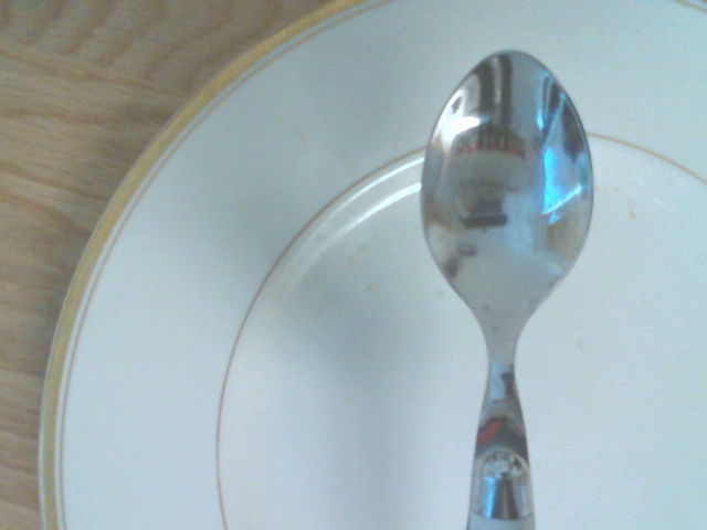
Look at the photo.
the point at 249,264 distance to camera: 0.167m
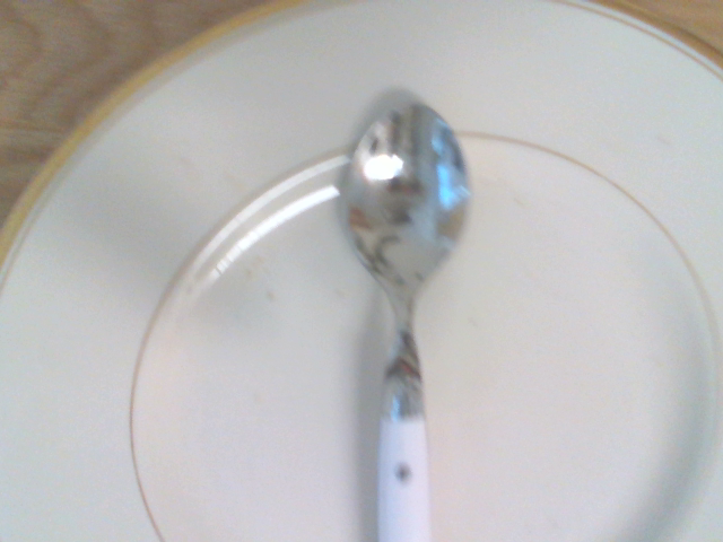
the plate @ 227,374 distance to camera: 0.183m
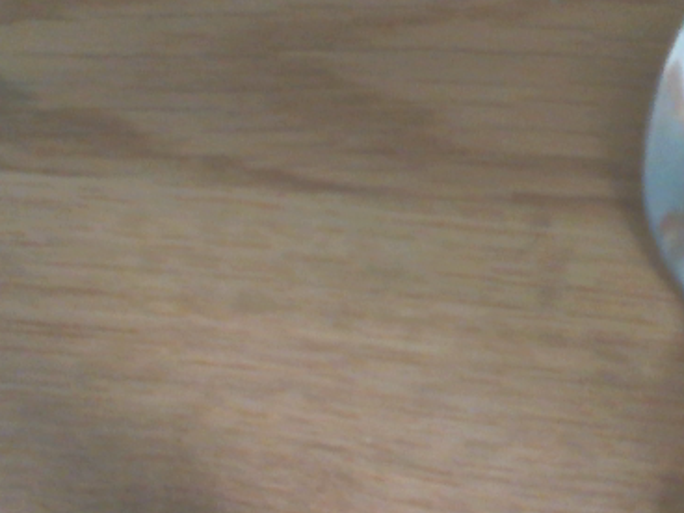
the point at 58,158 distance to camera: 0.141m
